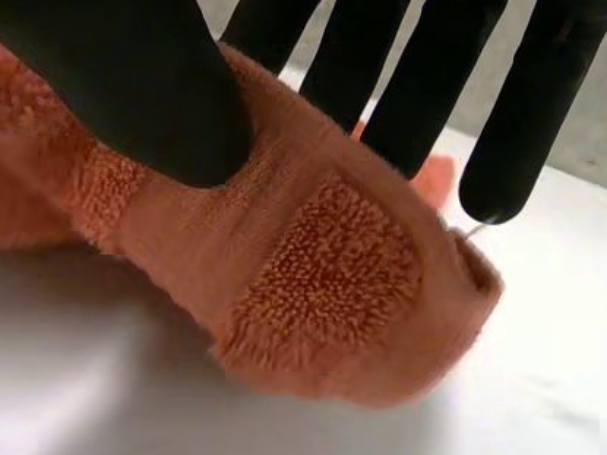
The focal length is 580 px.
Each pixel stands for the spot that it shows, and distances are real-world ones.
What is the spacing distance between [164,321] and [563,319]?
0.199 metres

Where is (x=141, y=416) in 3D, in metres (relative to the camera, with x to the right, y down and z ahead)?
(-0.046, 0.053, 0.165)

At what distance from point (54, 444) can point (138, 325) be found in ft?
0.159

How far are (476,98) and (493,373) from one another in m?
0.378

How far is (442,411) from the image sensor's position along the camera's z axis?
0.668ft

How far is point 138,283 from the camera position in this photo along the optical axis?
21.1 centimetres

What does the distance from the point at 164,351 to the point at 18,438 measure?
4.9 cm

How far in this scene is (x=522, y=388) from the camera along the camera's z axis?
0.748 feet

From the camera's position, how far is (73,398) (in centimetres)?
16.3

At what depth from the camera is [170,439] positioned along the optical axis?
0.531 feet

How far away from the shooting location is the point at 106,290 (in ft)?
0.663

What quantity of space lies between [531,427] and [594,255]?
0.213m

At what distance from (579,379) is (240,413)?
0.502 ft

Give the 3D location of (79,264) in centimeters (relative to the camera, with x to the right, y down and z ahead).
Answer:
(-8.1, 1.3, 21.0)

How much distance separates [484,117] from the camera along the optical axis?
1.818ft

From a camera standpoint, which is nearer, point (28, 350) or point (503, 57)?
point (28, 350)

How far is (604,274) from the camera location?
0.355m

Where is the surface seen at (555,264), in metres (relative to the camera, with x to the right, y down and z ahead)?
(0.153, 0.022, 0.347)

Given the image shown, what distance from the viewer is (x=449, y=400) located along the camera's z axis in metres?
0.210
